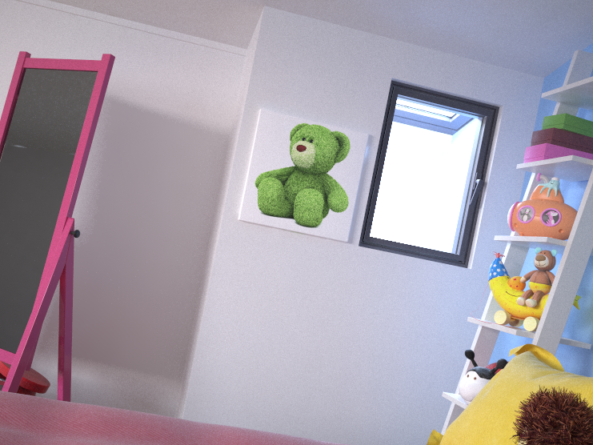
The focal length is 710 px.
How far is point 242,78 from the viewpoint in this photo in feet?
10.0

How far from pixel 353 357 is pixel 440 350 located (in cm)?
37

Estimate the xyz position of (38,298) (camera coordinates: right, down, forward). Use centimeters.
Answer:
(-87, 26, 235)

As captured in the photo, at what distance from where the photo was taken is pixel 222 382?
2.75 metres

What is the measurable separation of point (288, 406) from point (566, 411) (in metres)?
1.77

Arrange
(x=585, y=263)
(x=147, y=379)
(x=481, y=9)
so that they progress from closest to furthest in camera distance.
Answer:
(x=585, y=263)
(x=481, y=9)
(x=147, y=379)

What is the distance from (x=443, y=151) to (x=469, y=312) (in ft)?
2.23

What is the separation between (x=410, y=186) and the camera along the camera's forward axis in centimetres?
298

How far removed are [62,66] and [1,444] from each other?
1.71 m

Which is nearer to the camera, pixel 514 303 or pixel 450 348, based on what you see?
pixel 514 303

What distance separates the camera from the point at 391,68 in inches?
114

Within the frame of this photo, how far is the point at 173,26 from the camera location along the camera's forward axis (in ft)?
9.94

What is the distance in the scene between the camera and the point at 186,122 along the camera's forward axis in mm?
3091

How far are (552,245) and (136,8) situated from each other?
6.12ft

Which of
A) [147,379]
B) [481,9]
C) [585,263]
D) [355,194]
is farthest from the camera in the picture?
[147,379]

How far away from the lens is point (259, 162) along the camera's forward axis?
109 inches

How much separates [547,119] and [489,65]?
1.74 feet

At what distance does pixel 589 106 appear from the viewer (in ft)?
8.65

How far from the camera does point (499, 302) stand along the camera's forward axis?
96.3 inches

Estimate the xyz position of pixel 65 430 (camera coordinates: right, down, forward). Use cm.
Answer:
(-49, 44, 145)

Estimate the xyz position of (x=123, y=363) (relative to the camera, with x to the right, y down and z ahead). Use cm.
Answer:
(-75, 61, 302)

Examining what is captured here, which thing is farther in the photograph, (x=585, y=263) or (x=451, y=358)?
(x=451, y=358)
